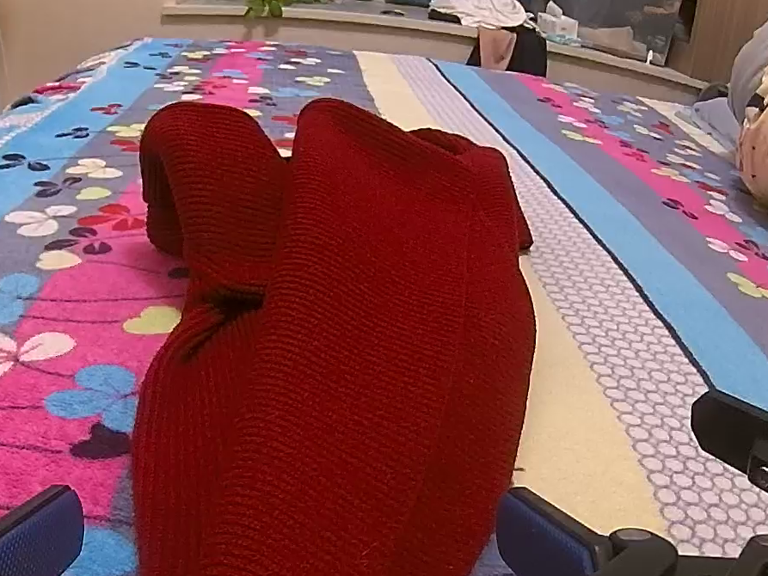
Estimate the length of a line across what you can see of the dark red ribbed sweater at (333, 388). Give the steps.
True size ≈ 23.3 cm
Edges: (141, 388), (526, 388)
Apparent size = 526 - 141 = 385 px
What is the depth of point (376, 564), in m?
0.26
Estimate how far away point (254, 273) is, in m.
0.43
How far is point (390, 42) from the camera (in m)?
1.97
